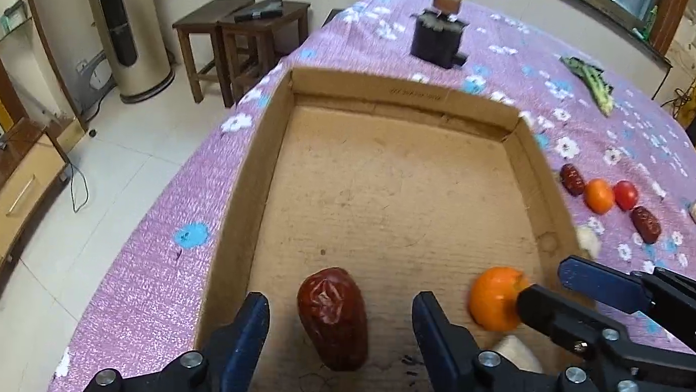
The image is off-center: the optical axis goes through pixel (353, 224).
**Question:** What is the position of the red date expressed in the camera frame? Axes: x right, y up, z backward. Answer in centimeters.
**Answer:** (-0.2, -4.3, -12.7)

